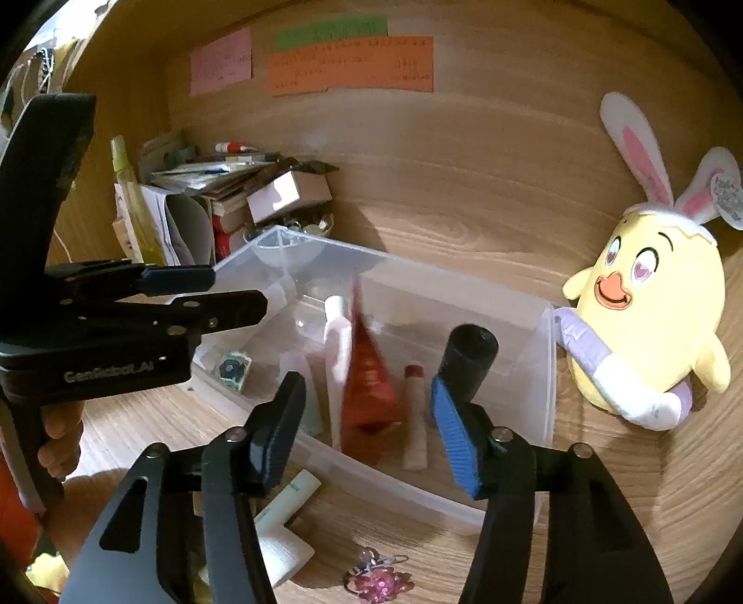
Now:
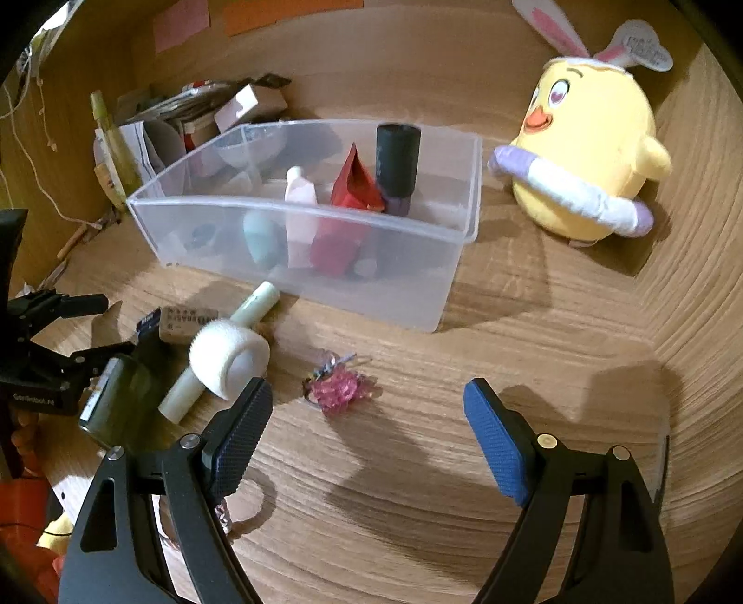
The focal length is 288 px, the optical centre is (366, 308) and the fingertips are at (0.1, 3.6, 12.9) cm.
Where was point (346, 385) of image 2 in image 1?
[384, 583]
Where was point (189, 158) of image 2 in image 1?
[223, 266]
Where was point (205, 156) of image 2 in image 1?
[239, 258]
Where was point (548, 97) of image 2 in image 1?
[631, 267]
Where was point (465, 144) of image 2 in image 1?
[532, 309]
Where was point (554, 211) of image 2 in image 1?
[605, 401]
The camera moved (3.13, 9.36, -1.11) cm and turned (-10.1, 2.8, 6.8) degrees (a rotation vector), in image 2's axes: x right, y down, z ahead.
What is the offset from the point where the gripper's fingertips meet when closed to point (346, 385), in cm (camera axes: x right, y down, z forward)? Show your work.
Same point in image 1: (384, 583)
Lens distortion: too large to triangulate
Depth by eye: about 14.4 cm
Right of the camera: about -1.0 cm
Down from the camera: about 4.0 cm
Offset = (right, down, depth) - fingertips = (-1.0, 4.0, 14.4) - (0.1, 3.6, 12.9) = (-1.1, 0.4, 1.5) cm
Would closing now pinch that exact spot? maybe
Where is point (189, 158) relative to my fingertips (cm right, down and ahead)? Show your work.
Same point in image 1: (223, 266)
Lens distortion: too large to triangulate
Depth by eye: about 20.8 cm
Right of the camera: about -17.0 cm
Down from the camera: about -14.3 cm
Offset = (right, down, depth) - fingertips = (-17.0, -14.3, 20.8) - (0.1, 3.6, 12.9) = (-17.1, -17.9, 7.9) cm
Would closing now pinch that exact spot? no
